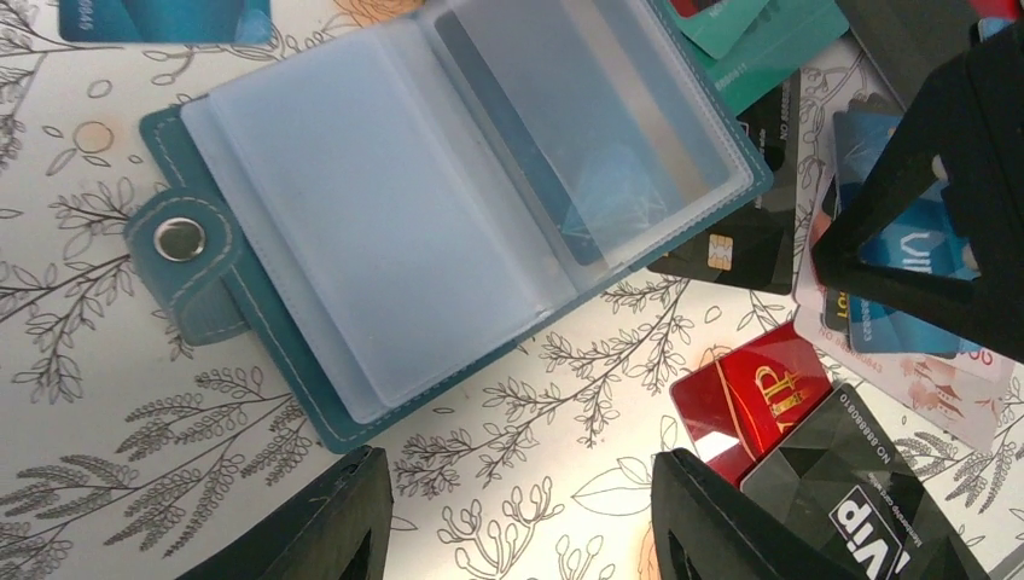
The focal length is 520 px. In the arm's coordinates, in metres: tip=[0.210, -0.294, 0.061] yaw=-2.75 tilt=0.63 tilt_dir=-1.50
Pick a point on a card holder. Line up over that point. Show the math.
Card holder: at (431, 178)
Spot straight below the gripper: (481, 439)
Offset right in the image: about -0.015 m
Offset up in the image: about 0.072 m
Image right, in the arm's axes = (cos(yaw), sin(yaw)) = (cos(-2.75), sin(-2.75)) = (-0.924, -0.382)
Image up, in the arm's axes = (-sin(yaw), cos(yaw)) = (0.382, -0.924)
Move = offset right * image right + offset up * image up = -0.015 * (-0.924, -0.382) + 0.072 * (0.382, -0.924) = (0.041, -0.061) m
Target = tip + move = (0.210, -0.294) + (0.041, -0.061) = (0.251, -0.355) m
Distance to move = sqrt(0.041^2 + (-0.061)^2) = 0.073 m
Lined up before moving (within 0.02 m)? 0.073 >= 0.02, so no
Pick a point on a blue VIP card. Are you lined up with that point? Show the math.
Blue VIP card: at (919, 247)
Spot straight below the gripper: (481, 439)
Offset right in the image: about 0.144 m
Offset up in the image: about 0.057 m
Image right, in the arm's axes = (cos(yaw), sin(yaw)) = (cos(-2.75), sin(-2.75)) = (-0.924, -0.382)
Image up, in the arm's axes = (-sin(yaw), cos(yaw)) = (0.382, -0.924)
Move = offset right * image right + offset up * image up = 0.144 * (-0.924, -0.382) + 0.057 * (0.382, -0.924) = (-0.111, -0.108) m
Target = tip + move = (0.210, -0.294) + (-0.111, -0.108) = (0.099, -0.402) m
Distance to move = sqrt((-0.111)^2 + (-0.108)^2) = 0.155 m
Lined up (within 0.02 m)? 0.155 >= 0.02, so no
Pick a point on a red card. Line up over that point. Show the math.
Red card: at (758, 389)
Spot straight below the gripper: (481, 439)
Offset right in the image: about 0.091 m
Offset up in the image: about 0.012 m
Image right, in the arm's axes = (cos(yaw), sin(yaw)) = (cos(-2.75), sin(-2.75)) = (-0.924, -0.382)
Image up, in the arm's axes = (-sin(yaw), cos(yaw)) = (0.382, -0.924)
Move = offset right * image right + offset up * image up = 0.091 * (-0.924, -0.382) + 0.012 * (0.382, -0.924) = (-0.080, -0.046) m
Target = tip + move = (0.210, -0.294) + (-0.080, -0.046) = (0.130, -0.340) m
Distance to move = sqrt((-0.080)^2 + (-0.046)^2) = 0.092 m
Lined up before moving (within 0.02 m)? 0.092 >= 0.02, so no
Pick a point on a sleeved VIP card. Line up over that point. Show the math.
Sleeved VIP card: at (737, 256)
Spot straight below the gripper: (481, 439)
Offset right in the image: about 0.086 m
Offset up in the image: about 0.056 m
Image right, in the arm's axes = (cos(yaw), sin(yaw)) = (cos(-2.75), sin(-2.75)) = (-0.924, -0.382)
Image up, in the arm's axes = (-sin(yaw), cos(yaw)) = (0.382, -0.924)
Move = offset right * image right + offset up * image up = 0.086 * (-0.924, -0.382) + 0.056 * (0.382, -0.924) = (-0.058, -0.085) m
Target = tip + move = (0.210, -0.294) + (-0.058, -0.085) = (0.152, -0.379) m
Distance to move = sqrt((-0.058)^2 + (-0.085)^2) = 0.103 m
Lined up before moving (within 0.02 m)? 0.103 >= 0.02, so no
